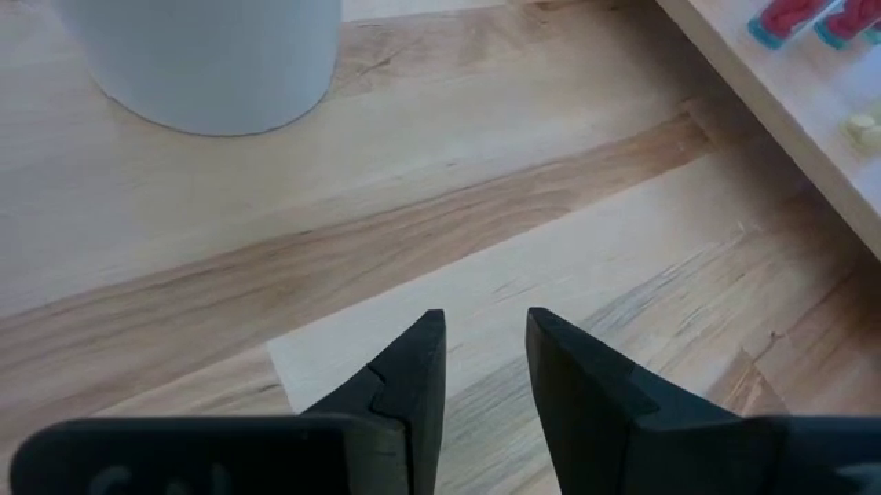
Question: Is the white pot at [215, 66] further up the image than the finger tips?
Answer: Yes

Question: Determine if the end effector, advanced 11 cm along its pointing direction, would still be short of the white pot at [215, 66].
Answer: No

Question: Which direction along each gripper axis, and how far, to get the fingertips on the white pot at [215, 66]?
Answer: Left by 7.9 cm, then up by 6.2 cm, then forward by 4.8 cm

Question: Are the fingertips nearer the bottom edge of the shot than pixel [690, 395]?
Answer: No

